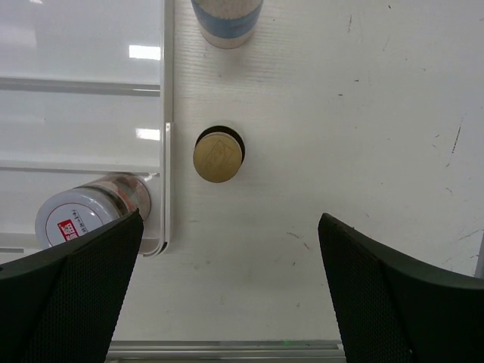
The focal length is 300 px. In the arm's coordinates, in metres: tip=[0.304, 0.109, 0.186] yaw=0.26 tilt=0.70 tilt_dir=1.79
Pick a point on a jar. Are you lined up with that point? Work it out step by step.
Jar: at (81, 209)
Going straight down, the gripper lands at: (231, 171)
Gap right in the image ≈ -0.110 m
Gap up in the image ≈ -0.015 m
Image right, in the arm's axes = (cos(yaw), sin(yaw)) = (cos(0.26), sin(0.26)) = (0.966, 0.257)
Image up, in the arm's axes = (-sin(yaw), cos(yaw)) = (-0.257, 0.966)
Move = gap right × image right + gap up × image up = -0.110 × (0.966, 0.257) + (-0.015) × (-0.257, 0.966) = (-0.102, -0.043) m
Target = tip + move = (0.304, 0.109) + (-0.102, -0.043) = (0.202, 0.066) m
Distance to move = √((-0.102)² + (-0.043)²) = 0.111 m
Lined up (within 0.02 m)? 0.111 ≥ 0.02, so no
